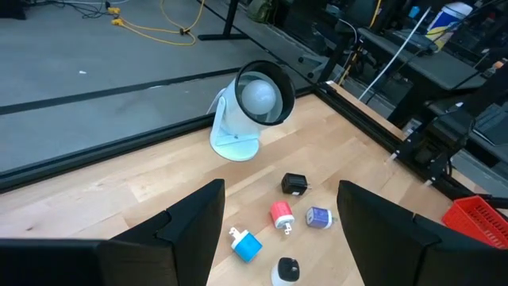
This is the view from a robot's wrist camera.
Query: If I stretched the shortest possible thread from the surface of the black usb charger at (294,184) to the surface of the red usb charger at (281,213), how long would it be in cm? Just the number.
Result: 4.5
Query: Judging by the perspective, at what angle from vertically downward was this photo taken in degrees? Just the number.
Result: 50
